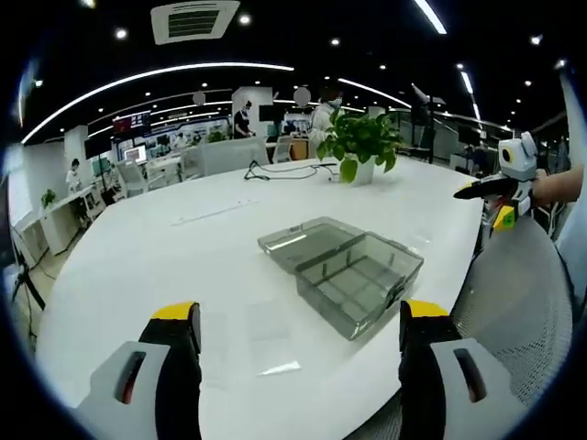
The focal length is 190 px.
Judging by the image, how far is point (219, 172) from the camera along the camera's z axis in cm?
109.8

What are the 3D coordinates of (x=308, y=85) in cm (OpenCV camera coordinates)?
(28.1, -366.1, 442.0)

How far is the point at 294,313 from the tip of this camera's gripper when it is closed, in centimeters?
13.6

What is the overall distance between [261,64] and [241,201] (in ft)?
14.793

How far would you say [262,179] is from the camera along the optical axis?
78.2cm

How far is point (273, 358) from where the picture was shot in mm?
173

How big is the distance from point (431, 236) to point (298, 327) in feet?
1.222

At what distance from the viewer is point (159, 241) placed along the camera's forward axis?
37.0cm

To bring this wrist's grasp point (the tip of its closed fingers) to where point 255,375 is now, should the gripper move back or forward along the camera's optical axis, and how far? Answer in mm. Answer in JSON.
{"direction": "forward", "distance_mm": 37}

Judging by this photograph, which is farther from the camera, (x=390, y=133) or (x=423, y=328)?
(x=390, y=133)

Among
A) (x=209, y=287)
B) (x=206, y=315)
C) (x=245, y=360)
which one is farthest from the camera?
(x=209, y=287)

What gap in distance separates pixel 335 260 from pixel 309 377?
0.179 metres

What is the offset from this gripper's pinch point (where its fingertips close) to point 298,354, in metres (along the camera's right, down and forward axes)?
(-0.003, 0.095, 0.064)

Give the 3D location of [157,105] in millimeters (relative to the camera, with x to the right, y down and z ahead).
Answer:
(-4119, -3290, 3784)

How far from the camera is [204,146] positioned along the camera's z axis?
101.7 centimetres

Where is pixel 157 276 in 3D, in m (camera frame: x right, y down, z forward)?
(-0.257, 0.105, 0.272)

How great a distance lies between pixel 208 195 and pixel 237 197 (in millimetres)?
123

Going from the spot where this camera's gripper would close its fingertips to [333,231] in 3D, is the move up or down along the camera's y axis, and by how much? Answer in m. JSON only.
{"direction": "up", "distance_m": 0.033}

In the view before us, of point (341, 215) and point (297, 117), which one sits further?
point (297, 117)

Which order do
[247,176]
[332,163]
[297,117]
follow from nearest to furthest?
1. [247,176]
2. [332,163]
3. [297,117]

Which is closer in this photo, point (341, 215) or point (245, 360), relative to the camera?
point (245, 360)

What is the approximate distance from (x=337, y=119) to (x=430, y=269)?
64.6 cm

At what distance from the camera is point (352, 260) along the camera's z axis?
0.319 metres

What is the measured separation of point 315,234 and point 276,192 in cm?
32.1

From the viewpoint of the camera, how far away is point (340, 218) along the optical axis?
468 mm

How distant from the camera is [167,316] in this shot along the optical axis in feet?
0.244

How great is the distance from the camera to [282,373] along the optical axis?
157 mm
